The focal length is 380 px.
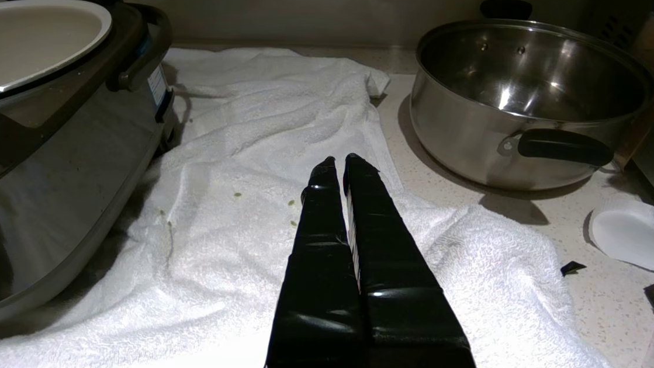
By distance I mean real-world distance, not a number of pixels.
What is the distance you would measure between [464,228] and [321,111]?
27.9 centimetres

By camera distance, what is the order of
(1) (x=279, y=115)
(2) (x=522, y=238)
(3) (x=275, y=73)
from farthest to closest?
1. (3) (x=275, y=73)
2. (1) (x=279, y=115)
3. (2) (x=522, y=238)

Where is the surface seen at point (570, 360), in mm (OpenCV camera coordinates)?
(163, 118, 255)

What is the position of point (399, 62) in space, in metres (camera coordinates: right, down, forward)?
(0.123, -0.206, 0.642)

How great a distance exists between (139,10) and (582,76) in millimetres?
552

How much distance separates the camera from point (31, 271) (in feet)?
0.872

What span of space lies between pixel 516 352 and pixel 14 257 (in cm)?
34.4

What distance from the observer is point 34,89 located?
0.281 meters

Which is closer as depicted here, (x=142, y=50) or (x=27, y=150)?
(x=27, y=150)

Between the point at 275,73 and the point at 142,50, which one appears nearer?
the point at 142,50

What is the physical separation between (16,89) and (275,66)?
1.233 ft

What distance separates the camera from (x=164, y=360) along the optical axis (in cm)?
29.0

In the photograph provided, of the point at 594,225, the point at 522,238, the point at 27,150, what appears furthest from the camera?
the point at 594,225

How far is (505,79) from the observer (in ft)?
1.784

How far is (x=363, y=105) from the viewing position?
526 millimetres

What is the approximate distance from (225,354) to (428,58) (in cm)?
41.5

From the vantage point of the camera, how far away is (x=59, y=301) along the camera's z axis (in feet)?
1.073

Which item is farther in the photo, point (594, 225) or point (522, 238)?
point (594, 225)

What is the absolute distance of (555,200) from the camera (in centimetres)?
45.4

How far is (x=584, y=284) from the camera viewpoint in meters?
0.371

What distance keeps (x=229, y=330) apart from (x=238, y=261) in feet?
0.220

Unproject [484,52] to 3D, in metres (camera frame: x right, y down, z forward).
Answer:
(0.224, -0.186, 0.542)

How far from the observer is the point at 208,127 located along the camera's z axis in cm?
49.9
